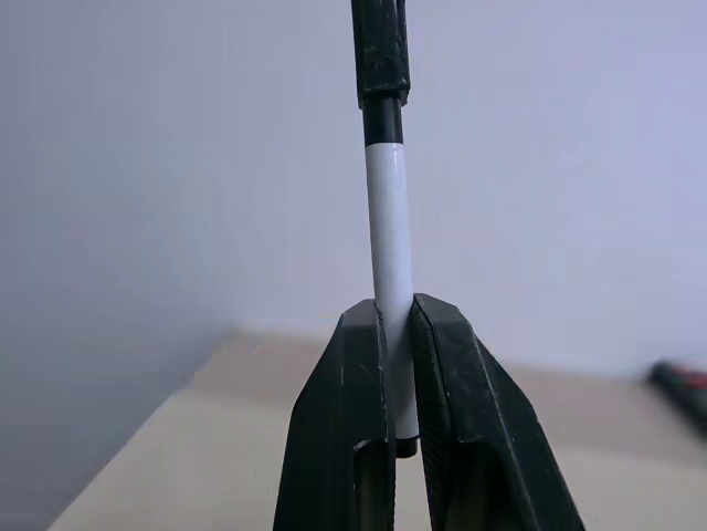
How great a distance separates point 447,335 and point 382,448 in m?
0.024

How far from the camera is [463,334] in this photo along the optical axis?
0.076m

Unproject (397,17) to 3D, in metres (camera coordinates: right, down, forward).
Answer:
(0.009, -0.052, 0.090)

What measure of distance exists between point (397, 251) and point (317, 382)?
0.035 m

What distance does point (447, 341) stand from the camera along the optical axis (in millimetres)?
74

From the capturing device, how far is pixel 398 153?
0.091 meters

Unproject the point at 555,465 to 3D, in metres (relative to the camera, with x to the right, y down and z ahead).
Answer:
(0.027, 0.027, 0.058)

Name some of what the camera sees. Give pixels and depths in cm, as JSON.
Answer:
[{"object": "white marker", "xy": [388, 221], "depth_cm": 9.2}]

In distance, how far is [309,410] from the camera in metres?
0.064

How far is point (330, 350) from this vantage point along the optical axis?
7.6cm

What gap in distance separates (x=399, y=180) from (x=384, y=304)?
0.026 m

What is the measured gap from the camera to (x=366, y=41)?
0.294ft

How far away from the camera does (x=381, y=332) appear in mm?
84

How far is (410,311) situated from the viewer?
9.3 cm
